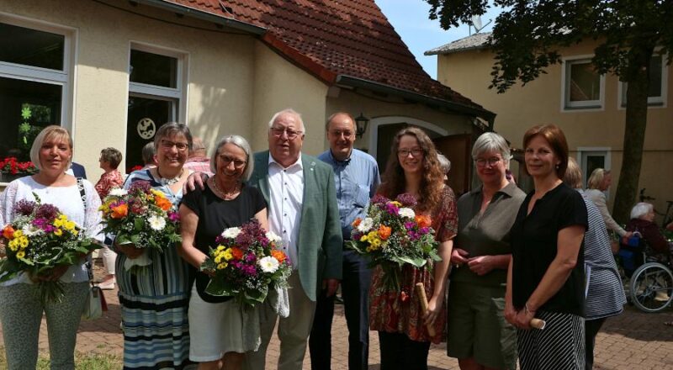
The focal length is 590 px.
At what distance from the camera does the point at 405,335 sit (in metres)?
3.91

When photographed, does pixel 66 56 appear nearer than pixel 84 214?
No

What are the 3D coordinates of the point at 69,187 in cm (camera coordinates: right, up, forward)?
(-180, -2, 399)

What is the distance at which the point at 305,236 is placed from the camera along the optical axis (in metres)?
4.09

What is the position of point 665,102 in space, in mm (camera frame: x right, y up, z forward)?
(9820, 2477, 17703)

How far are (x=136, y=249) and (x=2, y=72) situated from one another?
232 inches

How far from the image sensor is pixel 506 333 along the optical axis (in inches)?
141

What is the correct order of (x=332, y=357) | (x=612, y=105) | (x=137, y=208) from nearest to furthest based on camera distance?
(x=137, y=208) → (x=332, y=357) → (x=612, y=105)

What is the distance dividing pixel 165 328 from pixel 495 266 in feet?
6.94

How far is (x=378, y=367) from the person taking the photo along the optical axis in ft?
17.8

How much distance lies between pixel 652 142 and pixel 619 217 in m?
4.91

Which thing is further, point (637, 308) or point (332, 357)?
point (637, 308)

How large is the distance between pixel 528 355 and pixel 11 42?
7.95m

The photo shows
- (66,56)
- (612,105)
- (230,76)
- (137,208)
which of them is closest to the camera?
(137,208)

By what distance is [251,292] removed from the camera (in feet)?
11.5

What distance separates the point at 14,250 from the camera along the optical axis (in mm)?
3570

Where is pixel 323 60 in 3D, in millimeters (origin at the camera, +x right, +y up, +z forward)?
(-226, 2152, 10273)

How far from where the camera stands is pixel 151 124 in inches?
385

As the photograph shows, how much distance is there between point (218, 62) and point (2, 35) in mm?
3342

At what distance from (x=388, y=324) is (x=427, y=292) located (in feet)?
1.09

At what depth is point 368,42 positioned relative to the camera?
1296 centimetres

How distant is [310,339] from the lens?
4660mm

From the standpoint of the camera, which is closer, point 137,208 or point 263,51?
point 137,208
